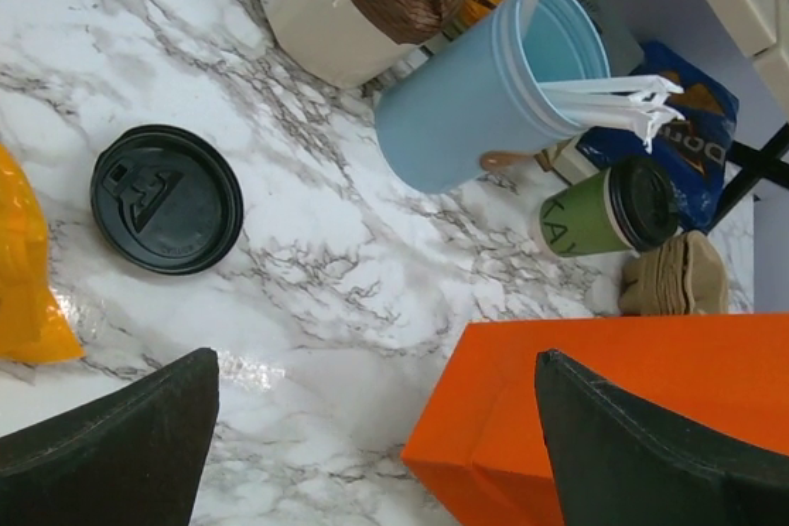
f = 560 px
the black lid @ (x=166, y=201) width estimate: 9.0 cm
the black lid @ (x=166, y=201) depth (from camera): 34.6 cm
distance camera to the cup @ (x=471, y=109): 39.2 cm
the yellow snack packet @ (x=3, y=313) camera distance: 24.3 cm
